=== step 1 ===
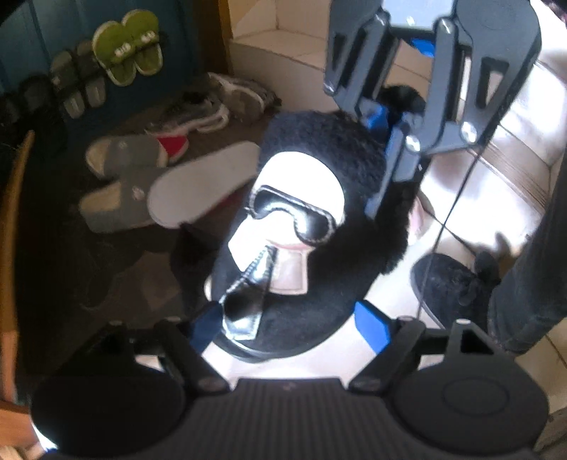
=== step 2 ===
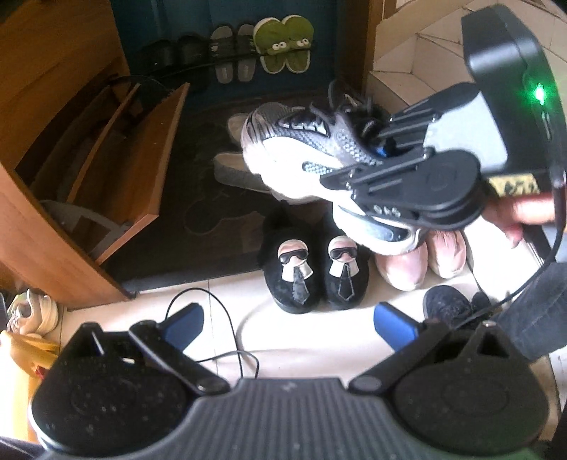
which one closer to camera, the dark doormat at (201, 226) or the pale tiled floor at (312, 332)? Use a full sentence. From the camera's viewpoint, the closer of the dark doormat at (201, 226) and the pale tiled floor at (312, 332) is the pale tiled floor.
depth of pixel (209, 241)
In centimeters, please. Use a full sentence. Along the camera's viewing axis, pixel (209, 241) is 60cm out.
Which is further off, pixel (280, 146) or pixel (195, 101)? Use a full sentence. Of pixel (280, 146) and pixel (195, 101), the one with the larger depth is pixel (195, 101).
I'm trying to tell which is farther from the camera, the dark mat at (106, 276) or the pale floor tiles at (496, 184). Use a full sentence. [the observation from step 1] Between the dark mat at (106, 276) and the pale floor tiles at (496, 184), the greater distance from the camera belongs to the dark mat.
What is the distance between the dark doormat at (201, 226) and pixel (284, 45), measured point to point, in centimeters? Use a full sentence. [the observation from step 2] The estimated distance from pixel (284, 45) to the dark doormat at (201, 226) is 72cm.
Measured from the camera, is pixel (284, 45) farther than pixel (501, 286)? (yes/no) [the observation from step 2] Yes
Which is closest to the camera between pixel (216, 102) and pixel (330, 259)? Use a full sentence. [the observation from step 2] Of the two, pixel (216, 102) and pixel (330, 259), the one nearest the camera is pixel (330, 259).
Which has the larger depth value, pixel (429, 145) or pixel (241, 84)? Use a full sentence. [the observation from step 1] Depth comparison of pixel (429, 145) and pixel (241, 84): the farther is pixel (241, 84).
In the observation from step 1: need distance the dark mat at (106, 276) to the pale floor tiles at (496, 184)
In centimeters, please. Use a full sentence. The estimated distance from the pale floor tiles at (496, 184) to the dark mat at (106, 276) is 70cm.
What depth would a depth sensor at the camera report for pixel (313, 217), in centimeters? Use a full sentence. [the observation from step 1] Pixel (313, 217) is at a depth of 13cm.
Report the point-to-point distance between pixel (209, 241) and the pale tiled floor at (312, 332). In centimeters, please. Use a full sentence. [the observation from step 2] The distance from pixel (209, 241) to the pale tiled floor at (312, 332) is 31cm.
